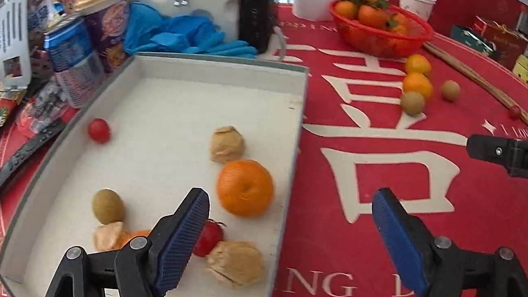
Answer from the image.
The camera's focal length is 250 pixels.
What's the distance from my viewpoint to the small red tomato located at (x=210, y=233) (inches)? Roughly 5.1 in
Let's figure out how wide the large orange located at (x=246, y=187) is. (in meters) Roughly 0.037 m
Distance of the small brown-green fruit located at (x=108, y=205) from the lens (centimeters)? Roughly 13.0 cm
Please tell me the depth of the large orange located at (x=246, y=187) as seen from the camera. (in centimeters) Roughly 14.4 cm
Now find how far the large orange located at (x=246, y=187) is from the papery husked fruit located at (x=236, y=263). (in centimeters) Roughly 4.6 cm
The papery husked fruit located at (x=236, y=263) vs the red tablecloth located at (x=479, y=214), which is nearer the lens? The papery husked fruit
